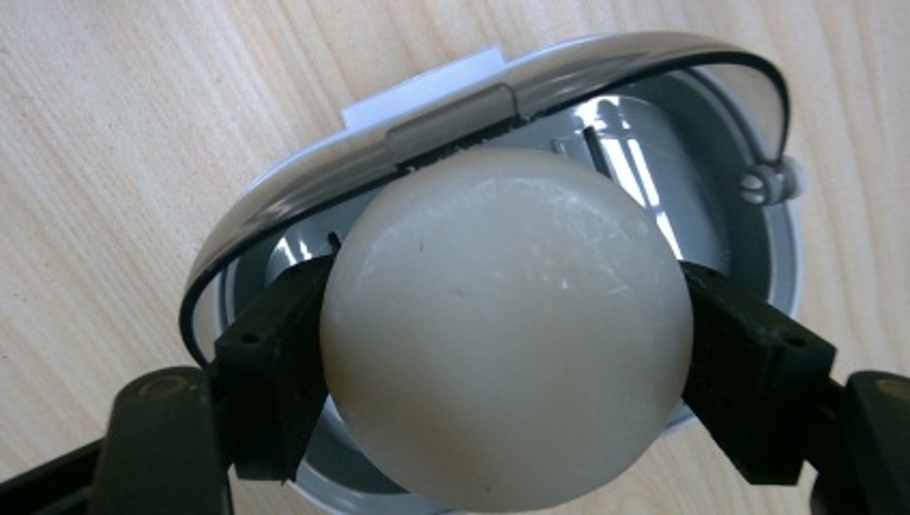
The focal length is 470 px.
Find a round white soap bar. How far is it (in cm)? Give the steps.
Location: (507, 310)
Edges: (323, 329), (692, 329)
Span in the image = 692 - 323 = 369 px
Actual span ≈ 6.3 cm
Depth = focal length * actual span / span in the image = 470 * 6.3 / 369 = 8.0 cm
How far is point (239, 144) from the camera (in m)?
0.132
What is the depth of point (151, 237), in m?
0.137
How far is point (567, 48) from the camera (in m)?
0.131
